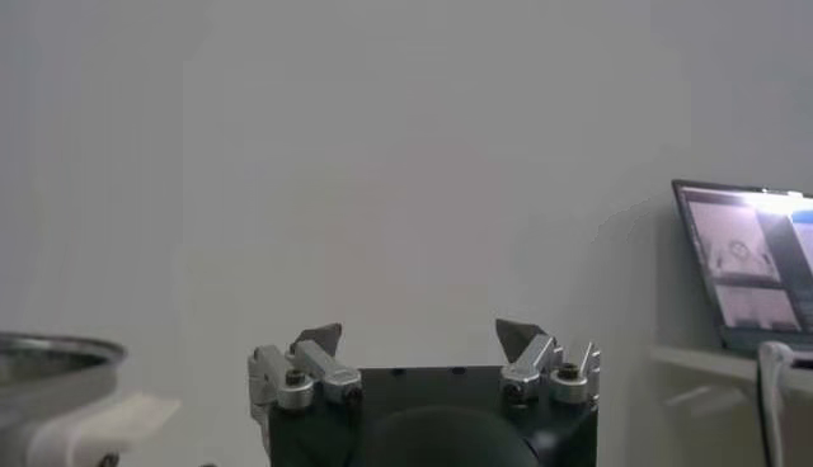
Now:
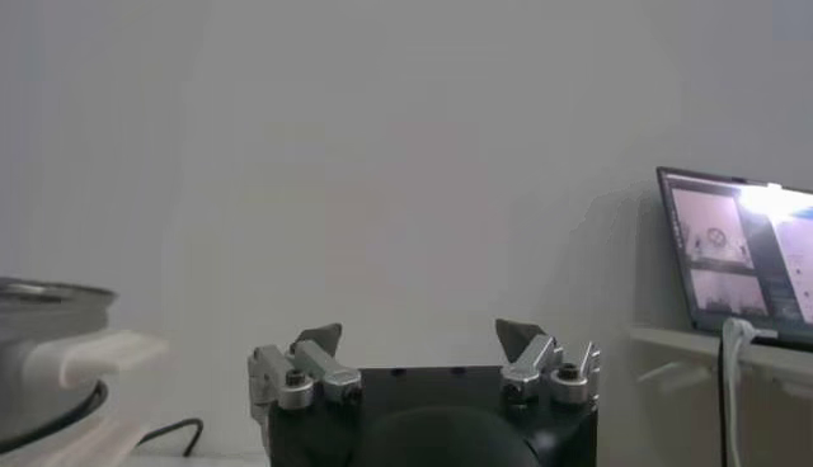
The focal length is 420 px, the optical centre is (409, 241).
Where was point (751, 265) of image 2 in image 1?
[778, 279]
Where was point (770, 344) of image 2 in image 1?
[812, 368]
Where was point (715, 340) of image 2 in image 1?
[751, 363]
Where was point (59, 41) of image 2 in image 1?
[63, 83]
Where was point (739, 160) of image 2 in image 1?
[756, 168]
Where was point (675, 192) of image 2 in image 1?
[692, 205]
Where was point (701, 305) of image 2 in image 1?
[729, 322]
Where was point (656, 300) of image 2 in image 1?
[679, 317]
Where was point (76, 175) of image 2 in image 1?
[83, 217]
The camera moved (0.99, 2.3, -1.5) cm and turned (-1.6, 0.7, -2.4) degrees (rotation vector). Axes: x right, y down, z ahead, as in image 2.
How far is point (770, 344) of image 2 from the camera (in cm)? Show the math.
Match in image 1: (812, 368)
Lens distortion: small
With the camera's turn undone = (812, 368) rotated by (1.6, -0.7, 2.4) degrees = (794, 370)
Shift in y = 370 - 344 = 26 px
Pixels from centre = 370 - 241 = 129 px
Depth = (focal length × move down - pixels from centre × move ahead) / shift = (420 × 2.3 - 129 × (-1.5)) / 26 = (966 - (-193.5)) / 26 = 1159.5 / 26 = 44.6 cm
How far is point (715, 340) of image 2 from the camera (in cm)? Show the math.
Match in image 1: (751, 363)
Lens distortion: small
With the camera's turn undone = (751, 363) rotated by (1.6, -0.7, 2.4) degrees = (735, 363)
Shift in y = 363 - 340 = 23 px
Pixels from centre = 363 - 241 = 122 px
Depth = (focal length × move down - pixels from centre × move ahead) / shift = (420 × 2.3 - 122 × (-1.5)) / 23 = (966 - (-183)) / 23 = 1149 / 23 = 50.0 cm
